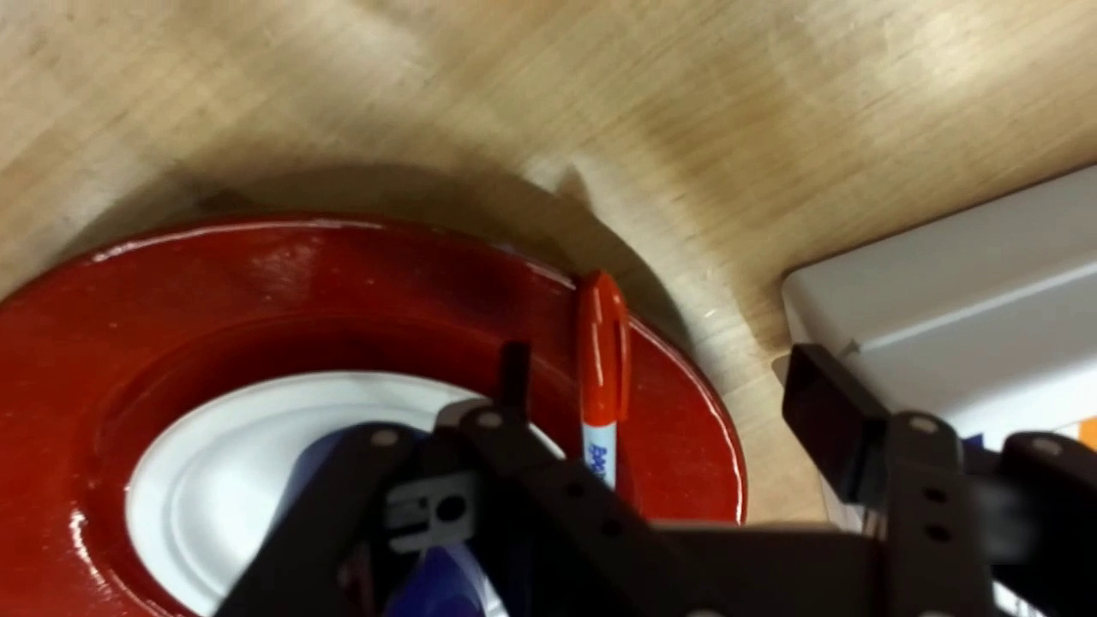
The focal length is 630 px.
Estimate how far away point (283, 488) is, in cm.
21.1
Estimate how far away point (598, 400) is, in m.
0.174
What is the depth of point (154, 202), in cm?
16.2
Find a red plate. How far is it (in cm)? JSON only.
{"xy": [257, 266], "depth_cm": 15.2}
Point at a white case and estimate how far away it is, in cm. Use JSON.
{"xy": [968, 290], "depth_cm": 15.2}
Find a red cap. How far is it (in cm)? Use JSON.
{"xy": [604, 350], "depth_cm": 16.4}
